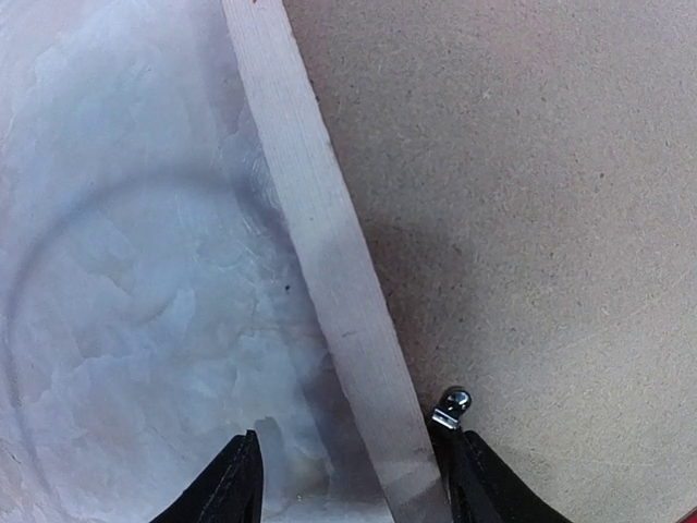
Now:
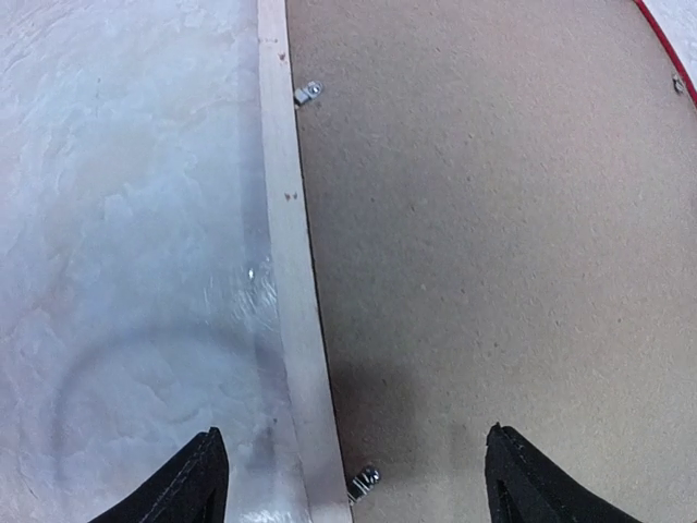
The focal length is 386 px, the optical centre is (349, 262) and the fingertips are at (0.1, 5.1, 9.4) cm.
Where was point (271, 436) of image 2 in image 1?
[284, 313]
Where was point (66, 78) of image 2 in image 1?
out of view
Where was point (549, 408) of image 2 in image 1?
[676, 264]
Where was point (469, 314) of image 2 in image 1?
[560, 132]
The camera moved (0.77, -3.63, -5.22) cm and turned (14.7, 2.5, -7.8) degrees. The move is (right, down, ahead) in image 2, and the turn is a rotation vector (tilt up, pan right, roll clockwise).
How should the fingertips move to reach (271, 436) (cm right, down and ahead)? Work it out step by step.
Same point in image 1: (284, 313)
Lens distortion: too large to triangulate
Depth by eye ≈ 15.0 cm
Right of the camera ≈ -3.3 cm
Down from the camera ≈ 7.4 cm
From the fingertips = (right, down, depth) - fingertips = (-3.3, 7.4, 15.0) - (0.1, 5.1, 9.4) = (-3.4, 2.3, 5.6) cm
Between the fingers? no
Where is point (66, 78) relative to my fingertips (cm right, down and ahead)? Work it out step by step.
Same point in image 1: out of view, so can't triangulate
Depth by eye ≈ 18.2 cm
Right of the camera ≈ -18.3 cm
Down from the camera ≈ -11.8 cm
From the fingertips = (right, down, depth) - fingertips = (-18.3, -11.8, 18.2) - (0.1, 5.1, 9.4) = (-18.4, -16.9, 8.8) cm
Between the fingers? no
